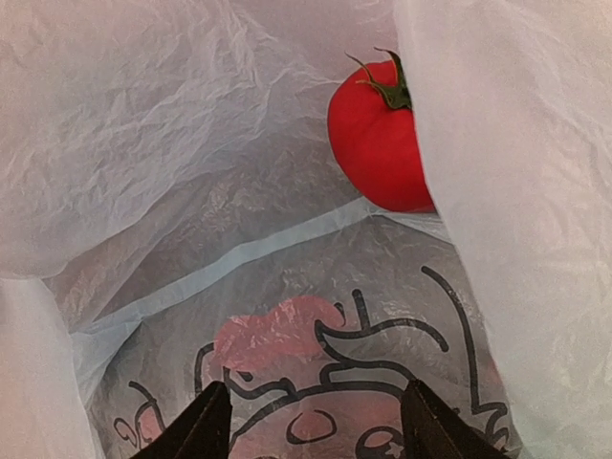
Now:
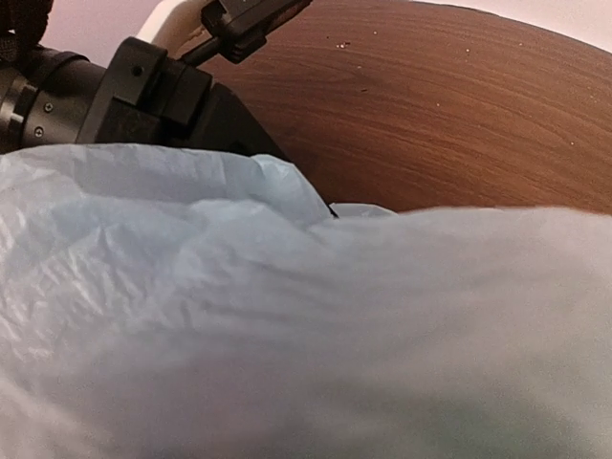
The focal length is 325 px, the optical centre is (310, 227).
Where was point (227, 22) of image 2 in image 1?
moved
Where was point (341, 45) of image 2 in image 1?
out of view
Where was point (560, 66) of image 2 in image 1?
out of view
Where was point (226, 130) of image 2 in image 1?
moved
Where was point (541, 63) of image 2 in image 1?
out of view
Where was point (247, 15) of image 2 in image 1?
moved
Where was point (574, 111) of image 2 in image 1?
out of view
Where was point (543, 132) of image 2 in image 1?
out of view
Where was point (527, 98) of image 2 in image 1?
out of view
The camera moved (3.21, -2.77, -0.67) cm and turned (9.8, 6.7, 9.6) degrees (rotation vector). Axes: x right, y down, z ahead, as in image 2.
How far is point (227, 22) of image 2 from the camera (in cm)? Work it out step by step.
In image 1: it moved, so can't triangulate
Estimated depth ≈ 11.7 cm
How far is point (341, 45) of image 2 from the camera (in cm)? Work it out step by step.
In image 1: out of view, so can't triangulate
Estimated depth ≈ 32.6 cm
